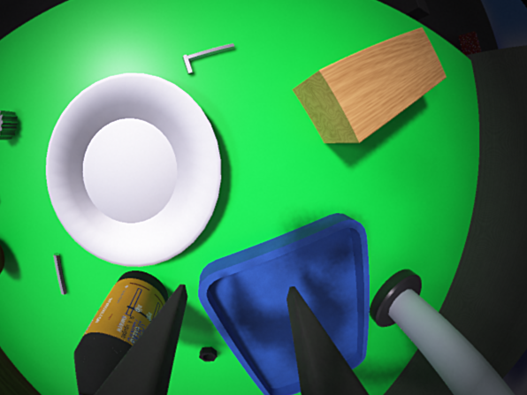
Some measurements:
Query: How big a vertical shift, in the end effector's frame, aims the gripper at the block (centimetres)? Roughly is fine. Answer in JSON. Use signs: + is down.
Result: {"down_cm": -12}
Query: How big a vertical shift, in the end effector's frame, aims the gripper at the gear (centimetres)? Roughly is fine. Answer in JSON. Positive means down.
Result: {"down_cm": -12}
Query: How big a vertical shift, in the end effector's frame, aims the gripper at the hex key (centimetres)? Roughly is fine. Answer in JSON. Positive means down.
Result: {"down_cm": -14}
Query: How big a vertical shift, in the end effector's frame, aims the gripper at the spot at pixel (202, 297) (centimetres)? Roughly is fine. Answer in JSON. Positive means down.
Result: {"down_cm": 5}
